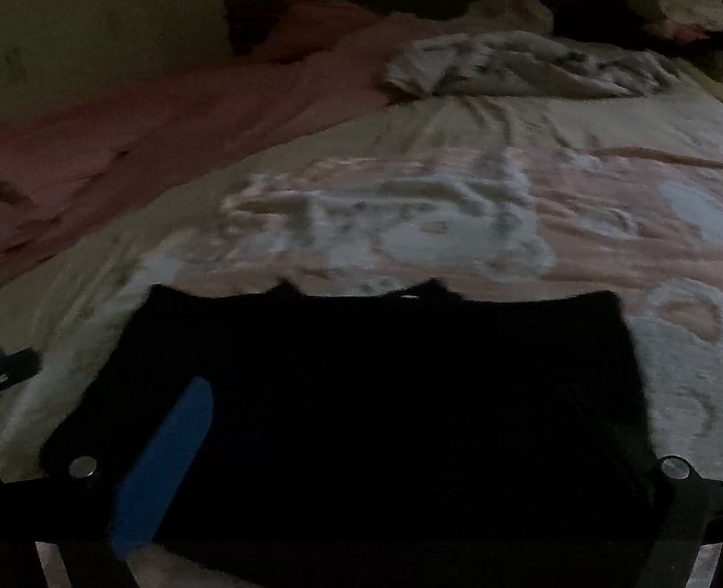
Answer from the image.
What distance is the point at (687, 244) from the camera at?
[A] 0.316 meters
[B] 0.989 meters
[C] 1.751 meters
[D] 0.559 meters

[A]

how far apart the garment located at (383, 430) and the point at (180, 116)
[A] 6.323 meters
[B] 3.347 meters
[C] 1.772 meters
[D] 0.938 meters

[D]

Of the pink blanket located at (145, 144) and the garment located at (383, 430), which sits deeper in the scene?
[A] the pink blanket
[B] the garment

[A]

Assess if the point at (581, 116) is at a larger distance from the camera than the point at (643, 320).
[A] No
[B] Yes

[B]

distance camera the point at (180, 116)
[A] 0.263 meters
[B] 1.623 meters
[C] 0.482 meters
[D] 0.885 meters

[D]

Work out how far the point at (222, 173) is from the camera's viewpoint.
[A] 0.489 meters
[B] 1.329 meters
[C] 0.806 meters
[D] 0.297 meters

[C]

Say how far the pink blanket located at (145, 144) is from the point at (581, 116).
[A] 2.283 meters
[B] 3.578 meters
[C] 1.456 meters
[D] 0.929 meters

[D]

